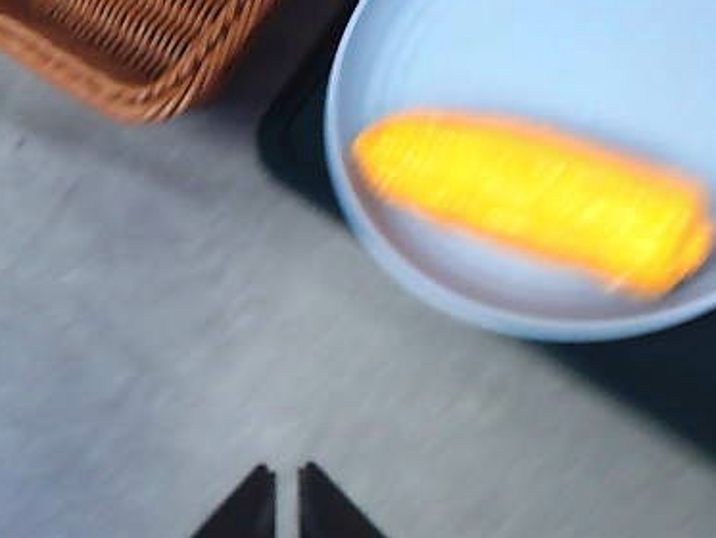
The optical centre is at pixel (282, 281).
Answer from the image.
1. Locate the corn in 3D relative to the camera. Output x, y, z in cm, where the axes are x right, y down, z forward.
[8.9, -3.4, 31.1]
